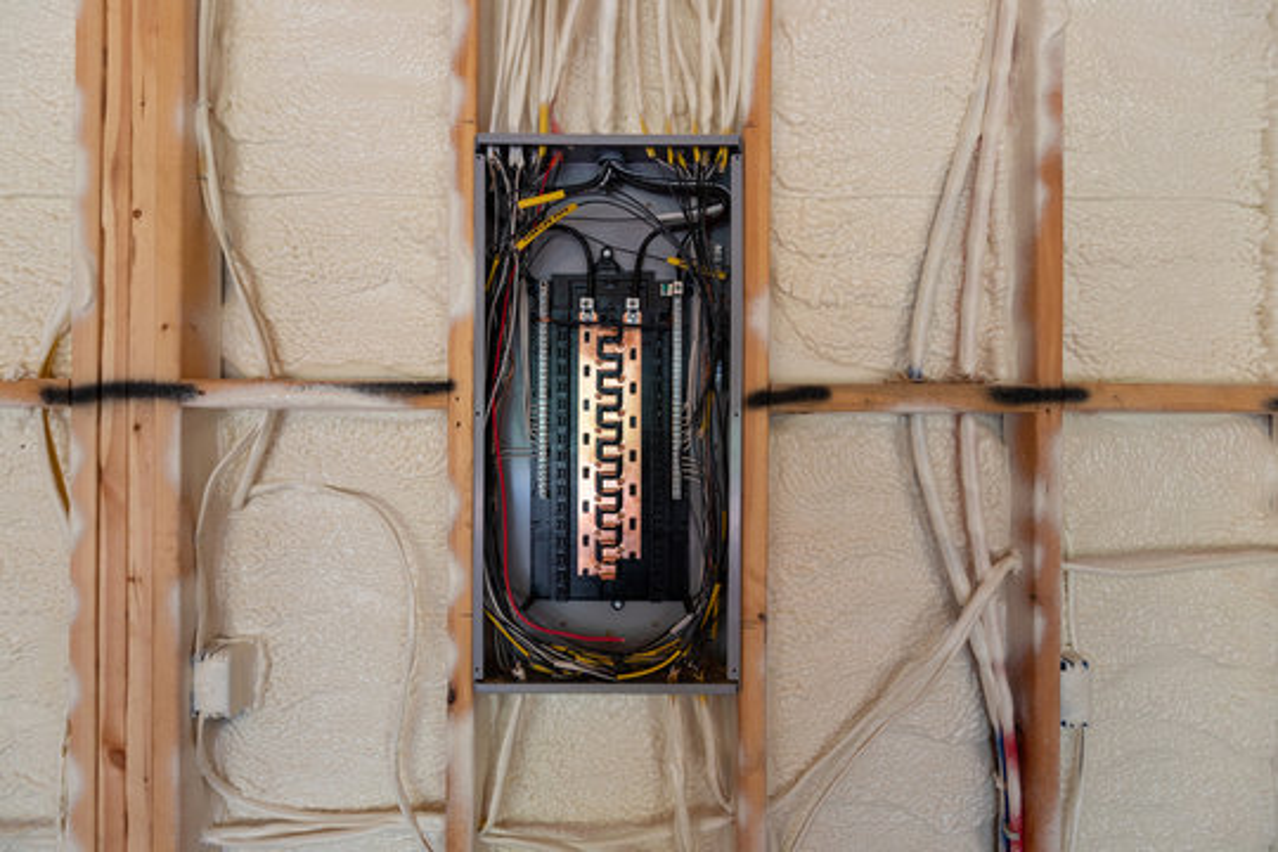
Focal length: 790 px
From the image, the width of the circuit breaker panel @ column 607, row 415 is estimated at 35.9cm.
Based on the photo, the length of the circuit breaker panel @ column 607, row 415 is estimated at 75.0cm.
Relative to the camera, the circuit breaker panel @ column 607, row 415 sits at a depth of 108.0cm.
